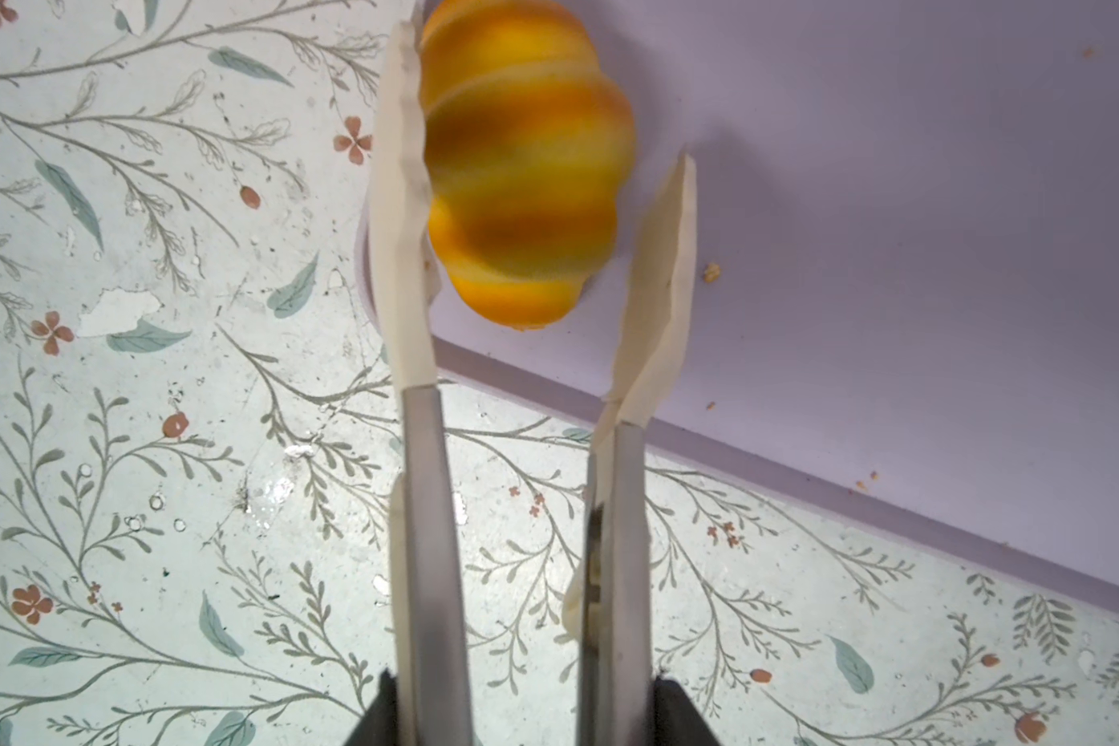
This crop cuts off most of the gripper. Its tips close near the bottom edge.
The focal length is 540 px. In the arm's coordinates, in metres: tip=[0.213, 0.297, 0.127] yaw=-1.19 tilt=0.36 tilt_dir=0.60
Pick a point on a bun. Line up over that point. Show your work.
Bun: pixel (520, 160)
Spot straight below the gripper: (552, 510)
Offset right in the picture ≈ -0.006 m
Offset up in the picture ≈ 0.101 m
Picture right, in the arm's axes = (cos(yaw), sin(yaw)) = (cos(-1.19), sin(-1.19)) = (0.372, -0.928)
Picture up, in the arm's axes = (-sin(yaw), cos(yaw)) = (0.928, 0.372)
Move = offset right × picture right + offset up × picture up = -0.006 × (0.372, -0.928) + 0.101 × (0.928, 0.372) = (0.091, 0.043) m
New position = tip + move = (0.213, 0.297) + (0.091, 0.043) = (0.304, 0.340) m
Distance to move = √(0.091² + 0.043²) = 0.101 m
Already lined up (within 0.02 m)? 0.101 ≥ 0.02, so no
